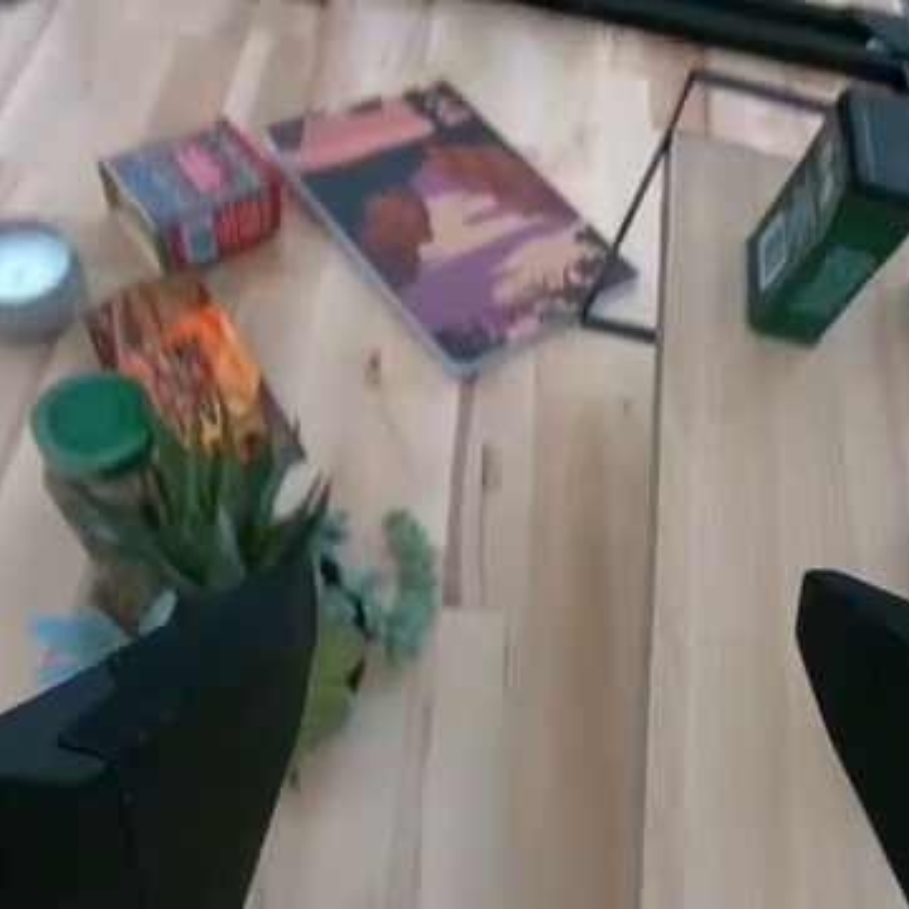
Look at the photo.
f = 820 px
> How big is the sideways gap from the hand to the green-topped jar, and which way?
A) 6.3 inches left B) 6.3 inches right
A
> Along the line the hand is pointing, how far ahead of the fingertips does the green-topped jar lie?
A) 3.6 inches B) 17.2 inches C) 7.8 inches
C
